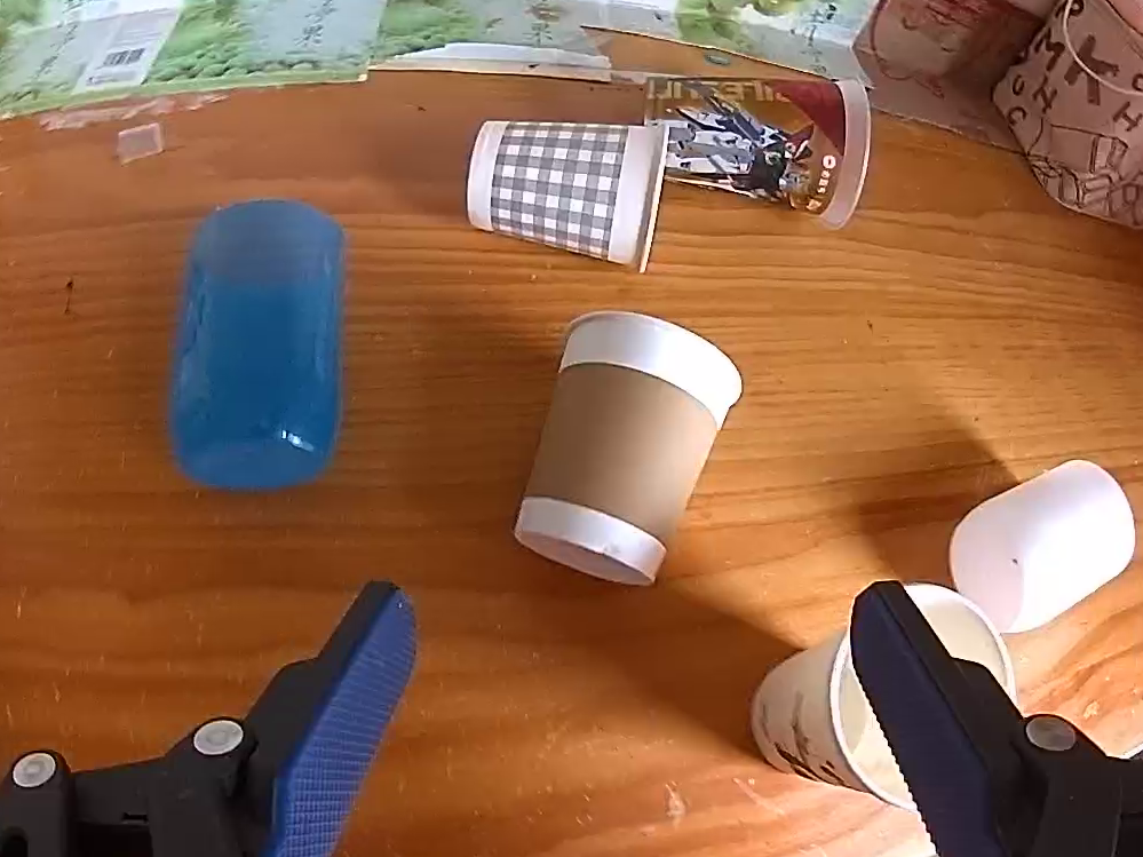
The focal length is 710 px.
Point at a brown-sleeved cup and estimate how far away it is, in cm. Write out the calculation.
Location: (640, 404)
Edge pixels: (548, 416), (699, 475)
Size in pixels = sqrt((699 - 548)^2 + (475 - 416)^2) = 162 px
Physical size: about 5.6 cm
Depth = focal length * physical size / size in pixels = 710 * 5.6 / 162 = 24.5 cm
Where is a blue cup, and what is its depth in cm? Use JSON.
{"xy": [253, 414], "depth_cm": 21.3}
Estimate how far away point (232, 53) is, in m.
0.354
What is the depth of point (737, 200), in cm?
38.6
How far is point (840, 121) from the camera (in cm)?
32.2
